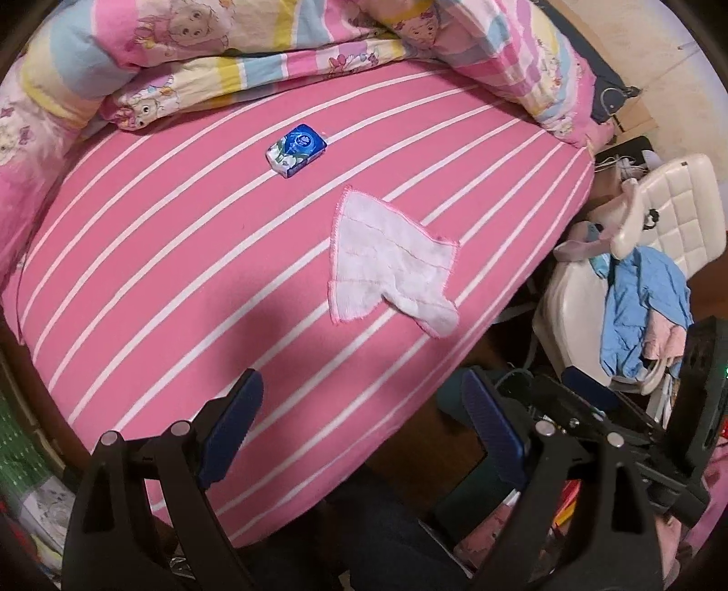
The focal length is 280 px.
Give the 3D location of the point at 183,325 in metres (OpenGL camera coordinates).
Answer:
(-0.228, -0.038, -0.304)

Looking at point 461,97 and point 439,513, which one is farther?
point 439,513

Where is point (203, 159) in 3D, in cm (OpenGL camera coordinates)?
(-22.7, 19.5, -31.9)

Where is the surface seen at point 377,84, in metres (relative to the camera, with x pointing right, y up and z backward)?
(0.030, 0.402, -0.422)

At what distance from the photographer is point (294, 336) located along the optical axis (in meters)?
0.352

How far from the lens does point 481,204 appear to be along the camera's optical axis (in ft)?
1.551

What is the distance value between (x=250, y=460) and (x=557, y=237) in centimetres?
79.1

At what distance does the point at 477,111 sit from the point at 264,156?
492 millimetres

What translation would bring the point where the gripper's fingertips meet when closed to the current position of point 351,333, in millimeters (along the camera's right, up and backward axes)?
(-15, -16, -245)

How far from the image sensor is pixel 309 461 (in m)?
0.347

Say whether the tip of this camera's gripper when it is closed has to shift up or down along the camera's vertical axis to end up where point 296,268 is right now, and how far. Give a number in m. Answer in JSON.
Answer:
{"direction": "up", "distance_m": 0.070}

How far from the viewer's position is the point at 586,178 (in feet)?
2.204

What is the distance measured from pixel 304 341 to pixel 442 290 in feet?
0.711

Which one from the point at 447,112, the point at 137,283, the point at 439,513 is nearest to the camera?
the point at 137,283

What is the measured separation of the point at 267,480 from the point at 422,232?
443 mm

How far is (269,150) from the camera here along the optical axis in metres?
0.338

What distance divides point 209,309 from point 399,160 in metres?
0.367

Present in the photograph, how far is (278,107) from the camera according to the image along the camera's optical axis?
1.177 feet

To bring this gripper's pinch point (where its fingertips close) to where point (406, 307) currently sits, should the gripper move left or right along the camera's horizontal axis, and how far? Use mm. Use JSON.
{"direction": "right", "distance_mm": 61}

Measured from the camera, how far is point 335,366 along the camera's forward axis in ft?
1.199

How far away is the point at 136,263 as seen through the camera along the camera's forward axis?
283 mm

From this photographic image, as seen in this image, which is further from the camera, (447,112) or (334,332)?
(447,112)

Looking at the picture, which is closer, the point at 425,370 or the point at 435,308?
the point at 435,308

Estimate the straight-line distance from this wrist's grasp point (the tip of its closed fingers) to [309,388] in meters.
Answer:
0.249

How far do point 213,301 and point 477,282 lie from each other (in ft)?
1.349

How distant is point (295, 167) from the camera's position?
348 mm

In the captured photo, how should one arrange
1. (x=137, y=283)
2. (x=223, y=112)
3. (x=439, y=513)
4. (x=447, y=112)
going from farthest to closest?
(x=439, y=513) → (x=447, y=112) → (x=223, y=112) → (x=137, y=283)
